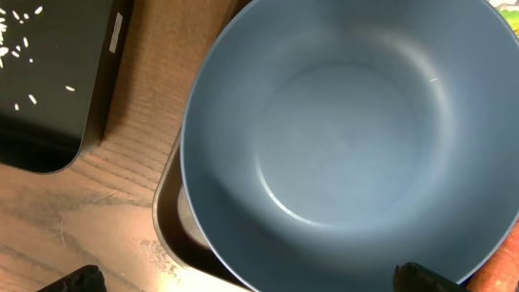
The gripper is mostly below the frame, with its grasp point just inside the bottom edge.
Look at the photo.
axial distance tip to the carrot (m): 0.090
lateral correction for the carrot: right
